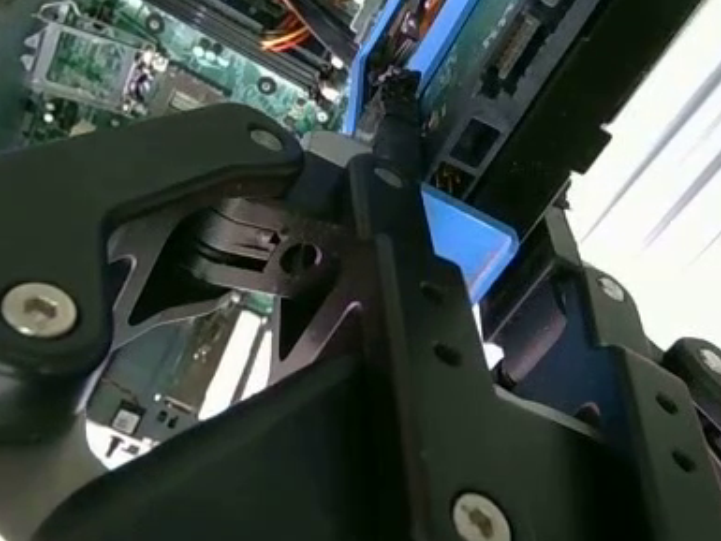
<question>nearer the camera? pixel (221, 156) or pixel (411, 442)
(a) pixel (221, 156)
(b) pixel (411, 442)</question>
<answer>b</answer>
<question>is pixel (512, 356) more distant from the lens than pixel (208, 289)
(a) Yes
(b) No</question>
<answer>a</answer>
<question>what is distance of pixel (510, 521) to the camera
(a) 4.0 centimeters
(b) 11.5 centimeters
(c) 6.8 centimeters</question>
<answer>c</answer>
